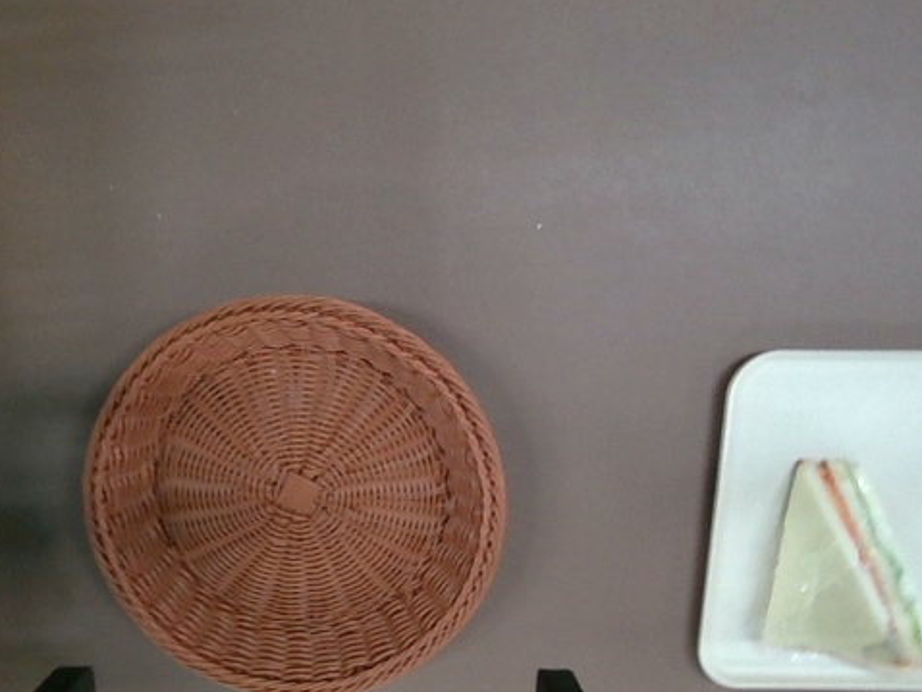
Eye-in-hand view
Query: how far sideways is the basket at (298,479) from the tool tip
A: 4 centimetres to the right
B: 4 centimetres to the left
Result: B
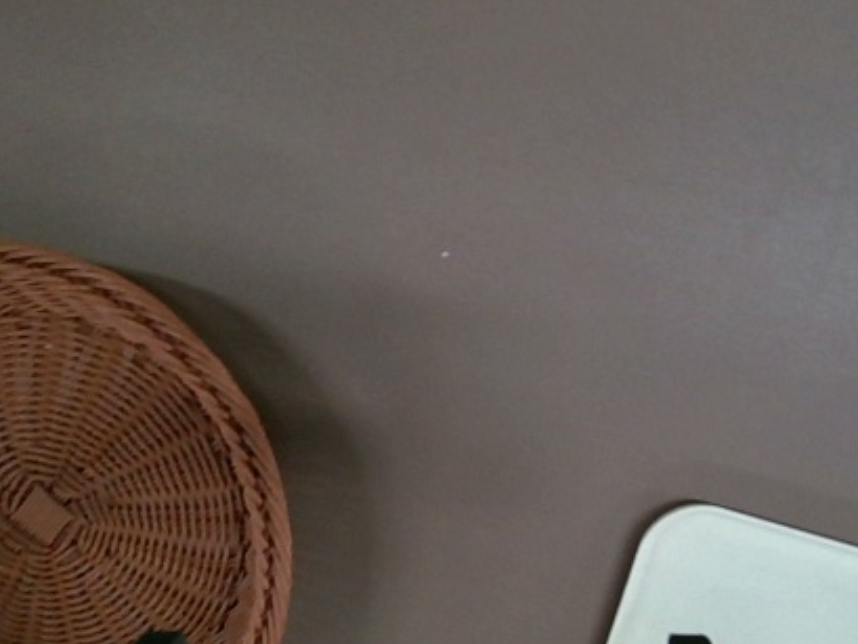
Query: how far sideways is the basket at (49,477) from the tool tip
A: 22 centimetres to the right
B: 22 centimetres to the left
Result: B
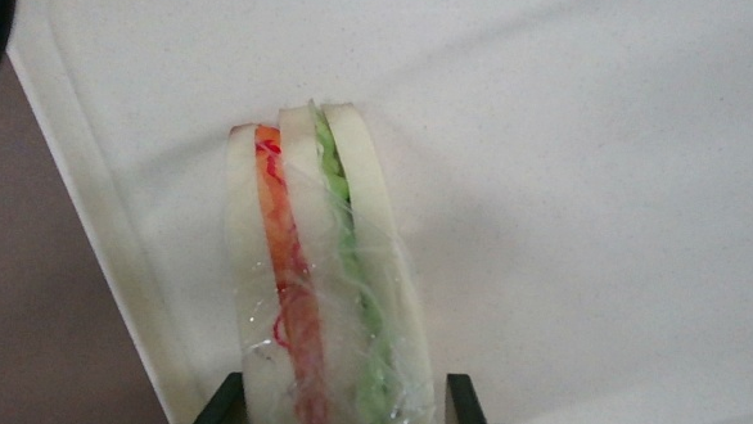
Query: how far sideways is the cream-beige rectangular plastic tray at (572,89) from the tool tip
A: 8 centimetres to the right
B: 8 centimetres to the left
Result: A
